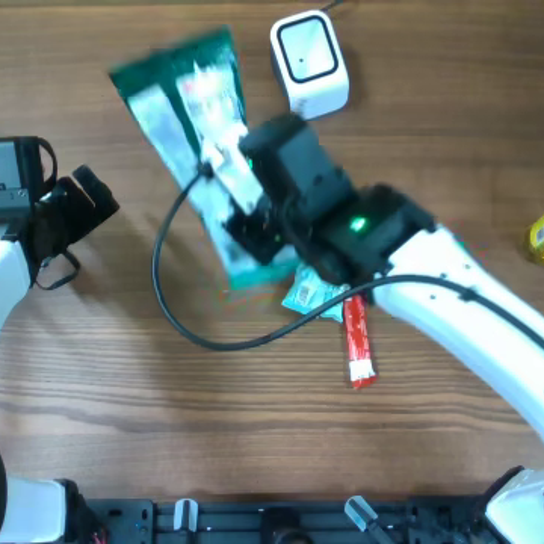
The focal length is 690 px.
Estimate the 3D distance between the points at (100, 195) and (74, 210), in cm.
3.6
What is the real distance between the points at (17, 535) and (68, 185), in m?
0.381
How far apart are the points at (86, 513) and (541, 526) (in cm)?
44.7
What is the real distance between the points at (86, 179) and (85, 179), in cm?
0.2
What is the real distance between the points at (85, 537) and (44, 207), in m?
0.349
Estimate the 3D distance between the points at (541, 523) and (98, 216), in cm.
54.4
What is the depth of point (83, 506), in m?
0.723
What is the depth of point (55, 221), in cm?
74.0
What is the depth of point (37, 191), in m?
0.695
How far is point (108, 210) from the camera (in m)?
0.809
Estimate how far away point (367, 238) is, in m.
0.504
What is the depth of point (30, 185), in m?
0.689
